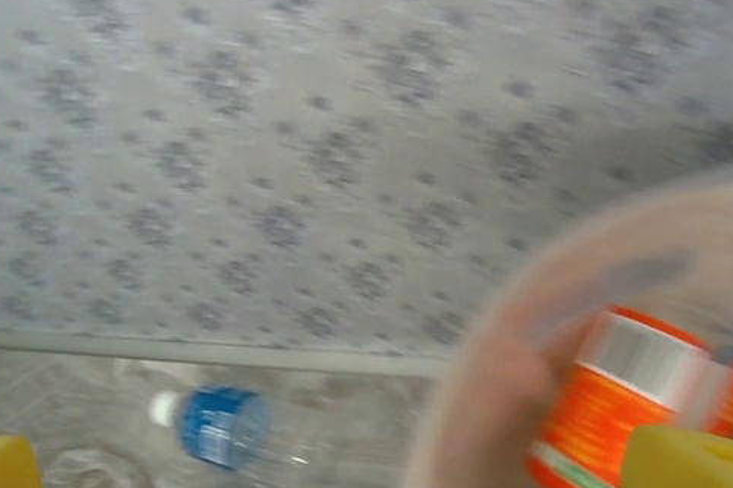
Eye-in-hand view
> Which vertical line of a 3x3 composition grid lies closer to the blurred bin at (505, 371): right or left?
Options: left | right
right
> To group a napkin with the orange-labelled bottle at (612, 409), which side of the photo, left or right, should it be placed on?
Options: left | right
right
